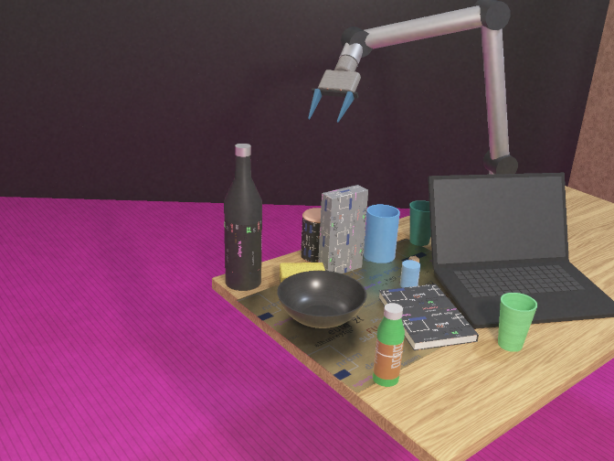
Calculate the distance from the cup located at (514, 320) to the box located at (343, 229). Answer in a sentence.
The distance separating the cup located at (514, 320) and the box located at (343, 229) is roughly 0.41 metres.
depth of the surface at (395, 237)
Answer in a sentence.
From where the picture was taken, the surface at (395, 237) is about 1.47 metres away.
Check whether the distance from the camera to the cylinder located at (409, 273) exceeds 0.7 metres. (yes/no)
Yes
How far back from the lens is the surface at (486, 155)? Answer in a sentence.
The surface at (486, 155) is at a depth of 1.68 metres.
What's the length of the vector from the cylinder located at (409, 273) to the surface at (551, 211)? Answer in a sentence.
The surface at (551, 211) lies at a distance from the cylinder located at (409, 273) of about 0.41 metres.
Find out if the cup located at (514, 320) is farther than 0.5 metres from the camera
(yes/no)
Yes
In this picture, how far from the camera is the box located at (343, 229)? Answer in a sentence.
The estimated depth of the box located at (343, 229) from the camera is 1.38 metres.
